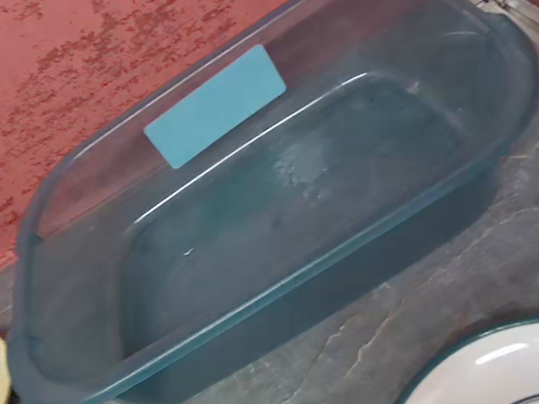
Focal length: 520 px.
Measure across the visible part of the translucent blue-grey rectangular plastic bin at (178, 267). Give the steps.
Physical size ≈ 36.1 cm
Edges: (8, 359), (512, 24)
Size in the image = sqrt((512 - 8)^2 + (359 - 24)^2) = 605 px
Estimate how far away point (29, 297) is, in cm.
37.7
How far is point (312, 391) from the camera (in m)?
0.32
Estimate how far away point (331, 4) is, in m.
0.44
